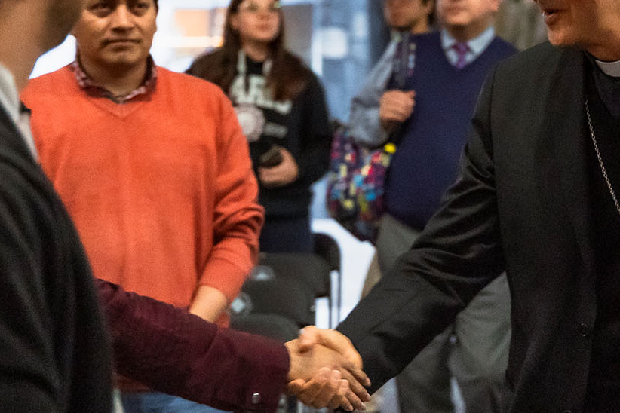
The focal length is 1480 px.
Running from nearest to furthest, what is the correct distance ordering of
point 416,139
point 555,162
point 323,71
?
point 555,162 → point 416,139 → point 323,71

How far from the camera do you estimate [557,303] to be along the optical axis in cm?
295

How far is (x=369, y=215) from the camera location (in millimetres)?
6549

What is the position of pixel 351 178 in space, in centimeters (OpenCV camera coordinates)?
(19, -12, 658)

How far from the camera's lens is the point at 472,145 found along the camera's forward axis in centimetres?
319

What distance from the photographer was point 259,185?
272 inches

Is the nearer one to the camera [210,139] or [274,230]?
[210,139]

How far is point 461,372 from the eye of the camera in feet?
20.6

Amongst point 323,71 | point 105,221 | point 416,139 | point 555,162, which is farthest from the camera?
point 323,71

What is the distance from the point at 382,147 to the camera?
259 inches

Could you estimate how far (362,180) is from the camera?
654 cm

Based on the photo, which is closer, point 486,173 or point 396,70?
point 486,173

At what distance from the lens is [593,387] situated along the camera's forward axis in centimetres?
295

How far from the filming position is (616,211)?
298 cm

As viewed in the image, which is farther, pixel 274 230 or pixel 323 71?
pixel 323 71

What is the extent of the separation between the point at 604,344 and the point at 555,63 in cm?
63

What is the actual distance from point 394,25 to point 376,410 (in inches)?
99.5

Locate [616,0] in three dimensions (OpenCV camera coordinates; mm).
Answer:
(619, -416, 2939)

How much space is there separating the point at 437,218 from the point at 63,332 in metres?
1.77

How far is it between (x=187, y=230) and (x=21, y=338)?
270 cm

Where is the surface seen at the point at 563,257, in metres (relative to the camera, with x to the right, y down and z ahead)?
(0.51, 0.10, 2.96)

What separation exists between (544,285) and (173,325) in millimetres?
876

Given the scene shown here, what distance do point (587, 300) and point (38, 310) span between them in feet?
5.45
